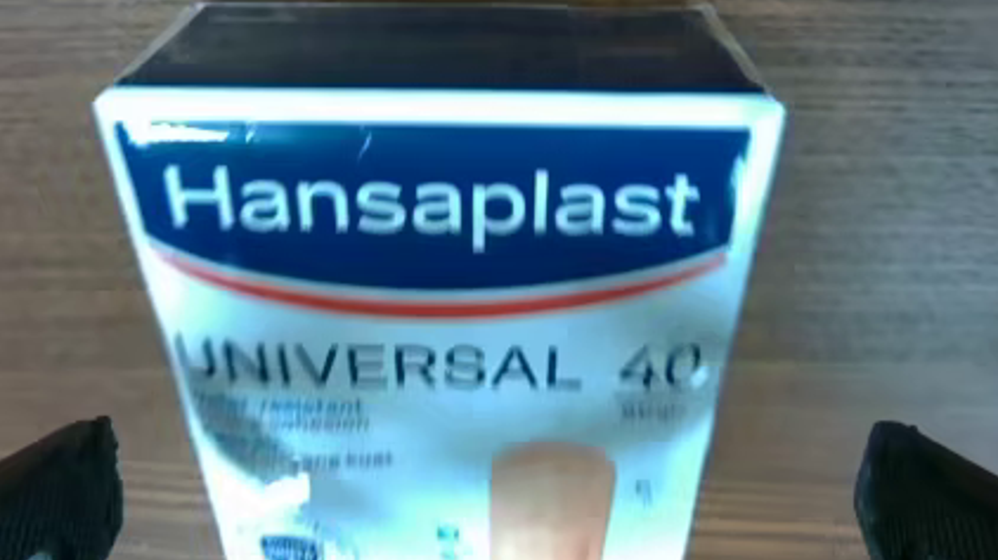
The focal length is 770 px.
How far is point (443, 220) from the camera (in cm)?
9.3
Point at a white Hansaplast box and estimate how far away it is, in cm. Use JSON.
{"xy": [441, 187], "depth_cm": 9.1}
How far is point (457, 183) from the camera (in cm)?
9.0
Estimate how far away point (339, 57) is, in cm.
9.7
